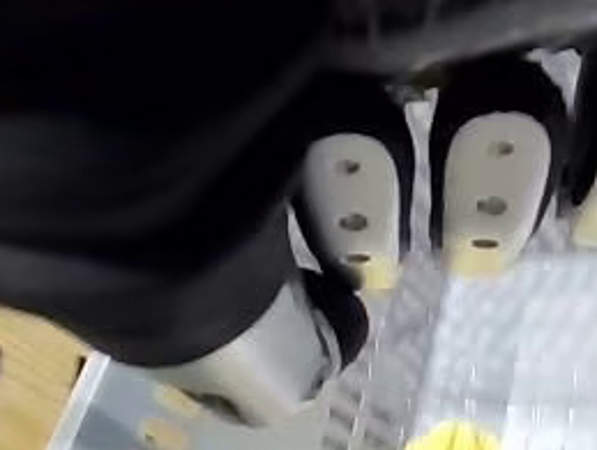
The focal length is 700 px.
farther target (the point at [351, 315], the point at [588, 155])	the point at [351, 315]
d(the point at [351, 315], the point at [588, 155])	45 mm
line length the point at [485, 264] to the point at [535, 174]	24 mm
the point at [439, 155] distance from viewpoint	90 mm
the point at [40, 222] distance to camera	63 mm
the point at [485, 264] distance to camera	110 mm
